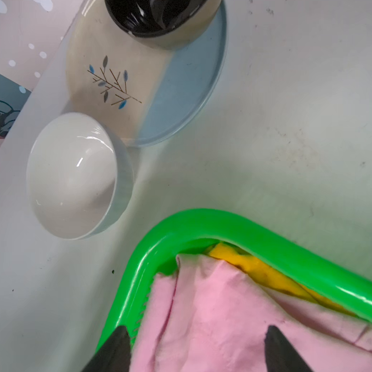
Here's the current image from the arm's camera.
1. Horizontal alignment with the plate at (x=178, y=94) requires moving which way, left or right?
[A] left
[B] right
A
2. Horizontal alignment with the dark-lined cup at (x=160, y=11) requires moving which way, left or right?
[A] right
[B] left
B
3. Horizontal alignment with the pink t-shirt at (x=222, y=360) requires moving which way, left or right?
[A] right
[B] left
A
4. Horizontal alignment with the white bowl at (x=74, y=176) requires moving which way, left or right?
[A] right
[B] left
B
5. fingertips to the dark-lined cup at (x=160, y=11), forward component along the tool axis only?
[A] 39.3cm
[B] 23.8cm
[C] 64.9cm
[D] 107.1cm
B
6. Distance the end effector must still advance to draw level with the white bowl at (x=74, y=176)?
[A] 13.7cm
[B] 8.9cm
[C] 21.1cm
C
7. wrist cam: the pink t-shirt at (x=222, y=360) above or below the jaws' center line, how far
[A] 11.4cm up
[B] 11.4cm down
B
